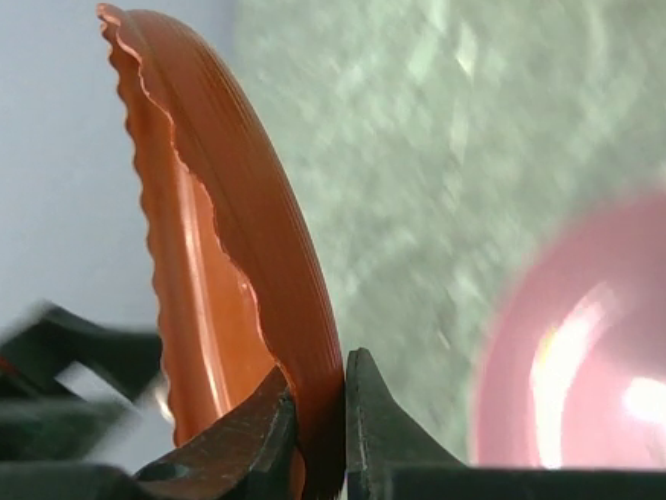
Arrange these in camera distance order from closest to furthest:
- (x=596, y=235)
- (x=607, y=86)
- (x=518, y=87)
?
(x=596, y=235)
(x=607, y=86)
(x=518, y=87)

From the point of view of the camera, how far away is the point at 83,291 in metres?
0.78

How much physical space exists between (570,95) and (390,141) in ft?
0.52

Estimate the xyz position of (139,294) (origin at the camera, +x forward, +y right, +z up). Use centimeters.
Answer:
(80.3, -25.8, -6.1)

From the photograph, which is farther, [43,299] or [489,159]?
[43,299]

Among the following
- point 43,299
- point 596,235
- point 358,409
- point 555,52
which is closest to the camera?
point 358,409

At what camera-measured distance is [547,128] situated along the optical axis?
280mm

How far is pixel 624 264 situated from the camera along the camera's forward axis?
0.23m

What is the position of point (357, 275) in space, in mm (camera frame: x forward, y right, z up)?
(450, 18, -19)

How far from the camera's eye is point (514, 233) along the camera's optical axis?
0.30m

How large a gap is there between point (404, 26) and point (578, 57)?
15.9 centimetres

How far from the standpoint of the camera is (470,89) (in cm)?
33.5

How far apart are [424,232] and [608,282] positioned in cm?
14.6

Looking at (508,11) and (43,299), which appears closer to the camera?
(508,11)

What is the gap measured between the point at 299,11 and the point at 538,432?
0.45 meters

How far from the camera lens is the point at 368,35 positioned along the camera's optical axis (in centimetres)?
44.6

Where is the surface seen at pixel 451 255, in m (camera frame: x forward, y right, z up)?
(0.345, 0.069, -0.003)

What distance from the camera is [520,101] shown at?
0.30 m

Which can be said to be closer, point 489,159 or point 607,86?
point 607,86

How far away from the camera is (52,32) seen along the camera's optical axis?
28.72 inches

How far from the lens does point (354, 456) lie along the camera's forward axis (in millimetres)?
81

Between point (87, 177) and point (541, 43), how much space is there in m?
0.63

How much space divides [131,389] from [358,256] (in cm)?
18.9
